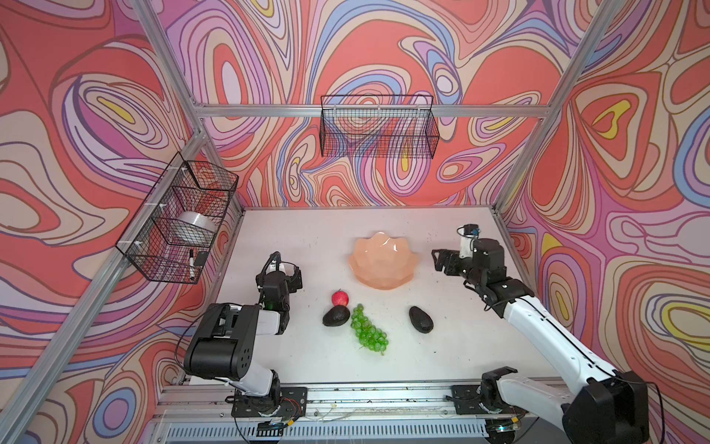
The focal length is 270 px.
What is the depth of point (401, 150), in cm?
107.2
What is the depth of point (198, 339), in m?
0.466
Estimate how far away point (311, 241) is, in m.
1.117
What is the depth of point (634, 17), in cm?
66.8
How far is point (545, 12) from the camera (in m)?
0.750
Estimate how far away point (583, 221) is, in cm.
80.3
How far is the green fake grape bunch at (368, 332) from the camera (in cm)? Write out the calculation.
Edge pixels: (351, 316), (384, 349)
True size ≈ 14.3 cm
Size in the image = √((384 - 351)² + (349 - 316)²) = 47 px
Depth = focal length · true size / size in the image = 270 · 14.3 / 47 = 82.1 cm
